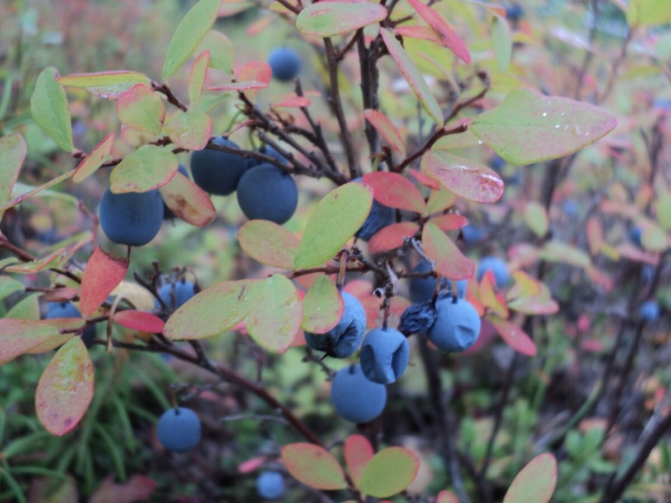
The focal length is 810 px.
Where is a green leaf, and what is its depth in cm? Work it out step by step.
Position in the image: (540, 126)
Edge pixels: (469, 128), (616, 122)
Apparent size = sqrt((616 - 469)^2 + (128 - 122)^2) = 147 px
True size: about 2.1 cm
Distance from the camera = focal length * true size / apparent size = 810 * 2.1 / 147 = 11.6 cm
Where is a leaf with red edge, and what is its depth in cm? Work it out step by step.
Position in the image: (65, 388)
Edge pixels: (52, 433), (79, 337)
Apparent size = sqrt((79 - 52)^2 + (433 - 337)^2) = 100 px
True size: about 1.5 cm
Distance from the camera = focal length * true size / apparent size = 810 * 1.5 / 100 = 12.2 cm
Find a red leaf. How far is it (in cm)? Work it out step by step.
Position in the image: (100, 279)
Edge pixels: (81, 315), (112, 256)
Apparent size = sqrt((112 - 81)^2 + (315 - 256)^2) = 67 px
True size: about 1.1 cm
Distance from the camera = focal length * true size / apparent size = 810 * 1.1 / 67 = 13.3 cm
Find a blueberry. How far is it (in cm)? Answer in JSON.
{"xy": [342, 331], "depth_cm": 12.6}
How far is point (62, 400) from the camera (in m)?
0.12
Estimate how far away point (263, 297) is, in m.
0.11
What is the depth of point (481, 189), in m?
0.12
